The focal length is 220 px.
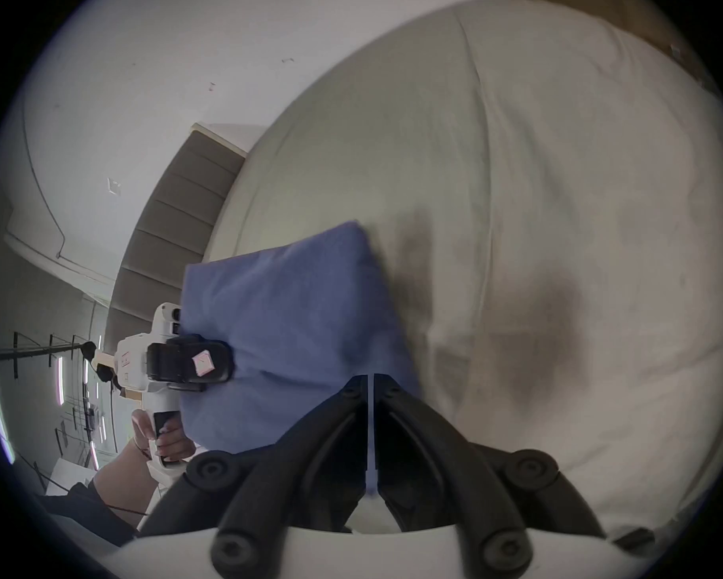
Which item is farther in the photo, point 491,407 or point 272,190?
point 272,190

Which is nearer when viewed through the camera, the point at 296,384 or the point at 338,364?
the point at 338,364

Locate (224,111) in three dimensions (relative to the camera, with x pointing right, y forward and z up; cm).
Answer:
(-70.8, 76.0, 89.1)

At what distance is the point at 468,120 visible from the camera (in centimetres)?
14.6

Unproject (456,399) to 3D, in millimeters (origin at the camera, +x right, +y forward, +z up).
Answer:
(52, 107, -61)

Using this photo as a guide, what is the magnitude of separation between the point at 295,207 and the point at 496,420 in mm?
311

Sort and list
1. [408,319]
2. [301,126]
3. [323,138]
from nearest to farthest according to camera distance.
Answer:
[408,319] < [323,138] < [301,126]

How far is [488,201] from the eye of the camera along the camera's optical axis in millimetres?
123

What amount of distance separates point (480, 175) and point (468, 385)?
0.450 feet

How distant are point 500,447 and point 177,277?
3.463ft

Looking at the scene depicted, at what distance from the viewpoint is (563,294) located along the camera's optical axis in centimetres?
8.5

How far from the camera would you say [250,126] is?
0.878 metres

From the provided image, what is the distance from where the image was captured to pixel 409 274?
0.147 metres

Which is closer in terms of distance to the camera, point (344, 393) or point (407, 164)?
point (344, 393)

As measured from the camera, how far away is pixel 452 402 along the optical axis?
0.354 feet

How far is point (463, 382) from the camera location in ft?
0.355

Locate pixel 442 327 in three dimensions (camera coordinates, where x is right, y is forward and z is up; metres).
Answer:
(0.047, 0.124, -0.022)

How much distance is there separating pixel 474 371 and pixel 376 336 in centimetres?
6.6

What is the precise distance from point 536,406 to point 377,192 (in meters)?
0.198

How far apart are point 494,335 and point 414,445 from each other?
0.244 ft

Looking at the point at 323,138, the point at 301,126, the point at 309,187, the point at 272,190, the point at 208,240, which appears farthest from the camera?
the point at 208,240

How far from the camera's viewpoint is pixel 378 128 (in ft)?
0.736

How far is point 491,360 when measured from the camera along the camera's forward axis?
102 millimetres
